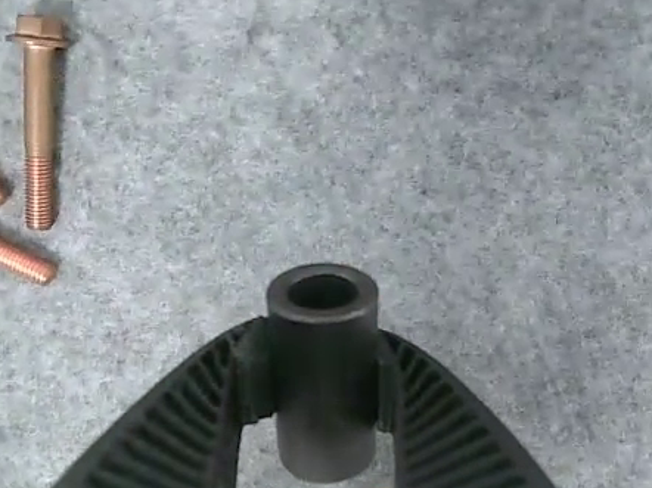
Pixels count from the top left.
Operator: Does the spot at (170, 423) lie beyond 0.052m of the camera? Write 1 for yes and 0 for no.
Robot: 1
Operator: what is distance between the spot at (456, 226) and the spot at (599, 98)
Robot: 0.067m.
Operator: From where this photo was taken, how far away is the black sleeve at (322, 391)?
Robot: 0.120m.
